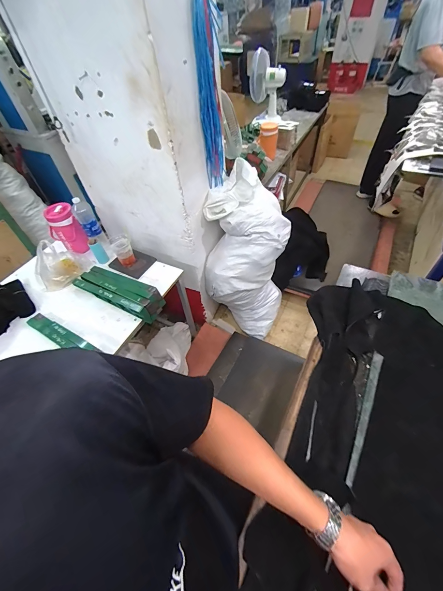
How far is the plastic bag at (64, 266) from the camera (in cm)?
130.6
